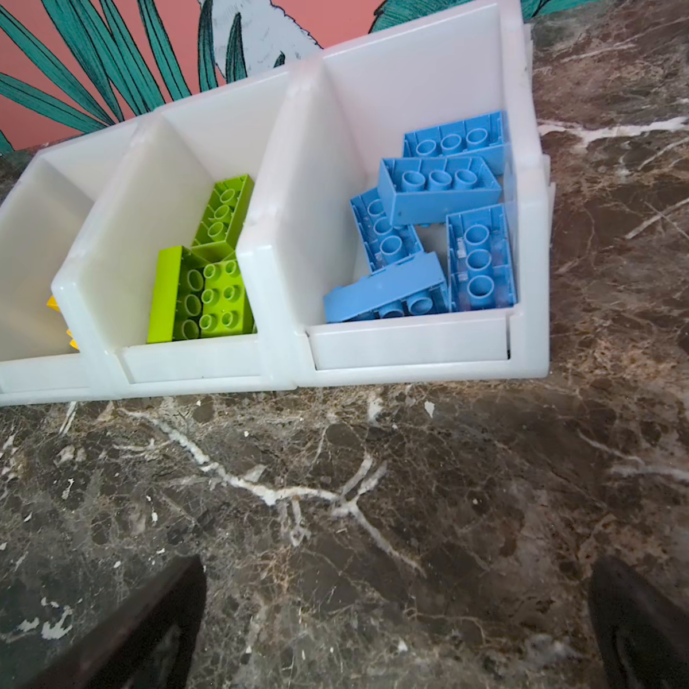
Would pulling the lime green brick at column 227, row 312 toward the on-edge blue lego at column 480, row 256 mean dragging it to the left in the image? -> No
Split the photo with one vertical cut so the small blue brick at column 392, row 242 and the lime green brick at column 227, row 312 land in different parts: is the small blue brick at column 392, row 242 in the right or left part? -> Right
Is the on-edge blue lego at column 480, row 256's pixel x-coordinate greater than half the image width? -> Yes
